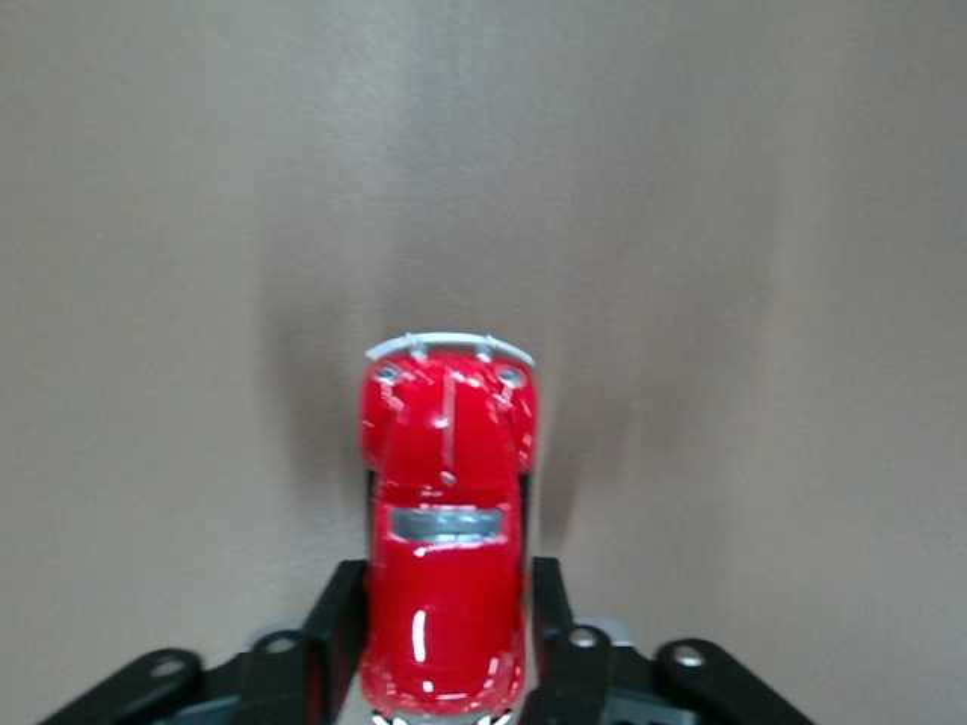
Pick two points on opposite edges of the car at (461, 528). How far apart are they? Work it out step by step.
Physical size ≈ 3.6 cm
Endpoints: (370, 528), (524, 529)
Size in the image = √((524 − 370)² + (529 − 528)²) = 154 px
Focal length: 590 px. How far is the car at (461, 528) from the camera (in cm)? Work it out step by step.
Distance from the camera = focal length × physical size / size in the image = 590 × 3.6 / 154 = 13.8 cm
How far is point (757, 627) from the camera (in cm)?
17.7
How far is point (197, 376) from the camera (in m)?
0.16
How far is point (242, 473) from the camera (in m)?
0.16
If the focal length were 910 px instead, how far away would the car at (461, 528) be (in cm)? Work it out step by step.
Distance from the camera = focal length × physical size / size in the image = 910 × 3.6 / 154 = 21.3 cm
